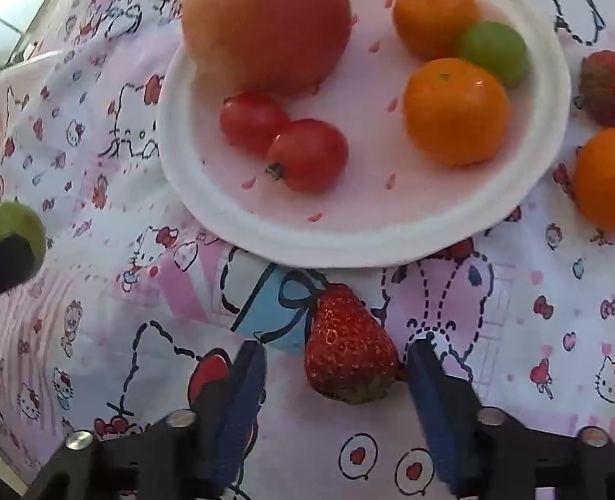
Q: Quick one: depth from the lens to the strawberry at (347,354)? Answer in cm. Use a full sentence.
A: The camera is separated from the strawberry at (347,354) by 11.0 cm.
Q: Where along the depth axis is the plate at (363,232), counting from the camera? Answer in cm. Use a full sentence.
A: The plate at (363,232) appears at a camera distance of 13.5 cm.
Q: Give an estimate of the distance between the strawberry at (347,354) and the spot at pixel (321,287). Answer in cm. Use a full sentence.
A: The strawberry at (347,354) and the spot at pixel (321,287) are 3.5 cm apart.
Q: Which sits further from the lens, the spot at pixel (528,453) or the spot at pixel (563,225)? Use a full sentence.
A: Ranking the spot at pixel (563,225) and the spot at pixel (528,453) by depth, the farther comes out as the spot at pixel (563,225).
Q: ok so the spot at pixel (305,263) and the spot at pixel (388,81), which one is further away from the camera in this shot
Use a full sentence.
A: Of the spot at pixel (305,263) and the spot at pixel (388,81), the one with the larger depth is the spot at pixel (388,81).
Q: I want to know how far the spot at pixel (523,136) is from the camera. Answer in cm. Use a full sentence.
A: The camera is separated from the spot at pixel (523,136) by 12.1 cm.
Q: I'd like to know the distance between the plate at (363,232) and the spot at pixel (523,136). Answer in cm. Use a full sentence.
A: The distance from the plate at (363,232) to the spot at pixel (523,136) is 7.7 cm.
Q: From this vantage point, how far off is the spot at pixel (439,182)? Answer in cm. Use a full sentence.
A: The distance from the camera to the spot at pixel (439,182) is 14.0 cm.
